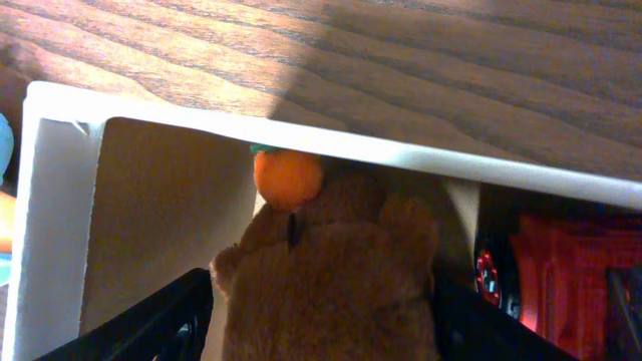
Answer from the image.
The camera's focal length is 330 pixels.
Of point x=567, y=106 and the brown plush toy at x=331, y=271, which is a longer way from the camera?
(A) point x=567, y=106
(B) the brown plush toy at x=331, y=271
A
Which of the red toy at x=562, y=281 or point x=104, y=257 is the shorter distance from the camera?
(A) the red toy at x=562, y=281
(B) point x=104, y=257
B
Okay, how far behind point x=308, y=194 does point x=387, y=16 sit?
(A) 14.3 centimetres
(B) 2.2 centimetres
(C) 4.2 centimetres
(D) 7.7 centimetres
C
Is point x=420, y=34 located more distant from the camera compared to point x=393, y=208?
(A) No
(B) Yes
B
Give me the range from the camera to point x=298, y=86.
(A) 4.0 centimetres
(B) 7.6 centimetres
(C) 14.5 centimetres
C
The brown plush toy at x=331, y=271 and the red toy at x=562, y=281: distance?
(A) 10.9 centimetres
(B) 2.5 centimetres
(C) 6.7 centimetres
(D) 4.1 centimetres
C
